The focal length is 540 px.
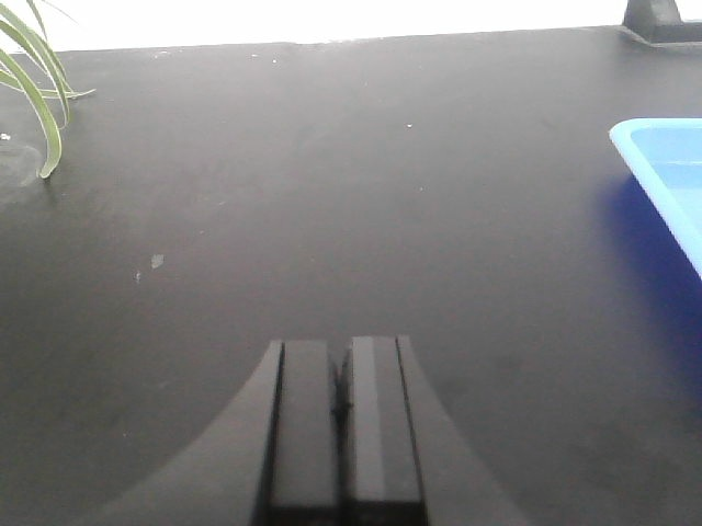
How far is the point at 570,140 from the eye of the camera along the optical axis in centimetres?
48.1

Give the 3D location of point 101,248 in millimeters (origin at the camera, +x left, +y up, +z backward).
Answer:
(169, -7, -388)

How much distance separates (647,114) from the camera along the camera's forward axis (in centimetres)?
51.5

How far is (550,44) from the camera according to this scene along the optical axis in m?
0.688

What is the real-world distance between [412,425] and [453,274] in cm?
26.8

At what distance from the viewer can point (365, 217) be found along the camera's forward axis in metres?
0.402

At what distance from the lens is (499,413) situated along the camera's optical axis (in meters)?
0.262

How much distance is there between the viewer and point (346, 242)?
1.240ft

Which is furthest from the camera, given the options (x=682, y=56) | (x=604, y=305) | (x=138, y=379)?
(x=682, y=56)

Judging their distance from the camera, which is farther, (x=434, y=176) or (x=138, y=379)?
(x=434, y=176)

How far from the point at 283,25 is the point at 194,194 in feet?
1.322

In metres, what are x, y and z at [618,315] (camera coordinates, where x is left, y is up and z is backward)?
(-0.159, -0.044, -0.310)

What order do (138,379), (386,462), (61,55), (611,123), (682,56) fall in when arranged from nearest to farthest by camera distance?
(386,462)
(138,379)
(611,123)
(682,56)
(61,55)

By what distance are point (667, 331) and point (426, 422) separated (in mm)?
271

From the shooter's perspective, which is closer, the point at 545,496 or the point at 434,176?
the point at 545,496

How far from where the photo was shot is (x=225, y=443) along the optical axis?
80mm

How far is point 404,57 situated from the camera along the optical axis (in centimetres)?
67.9

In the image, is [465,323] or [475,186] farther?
[475,186]

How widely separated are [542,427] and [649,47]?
1.945ft

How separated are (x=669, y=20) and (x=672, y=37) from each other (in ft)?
0.071

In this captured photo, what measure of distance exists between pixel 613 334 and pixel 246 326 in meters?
0.206

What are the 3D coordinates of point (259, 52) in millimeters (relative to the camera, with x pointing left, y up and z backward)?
(105, 249, -722)

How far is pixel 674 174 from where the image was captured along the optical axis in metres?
0.425
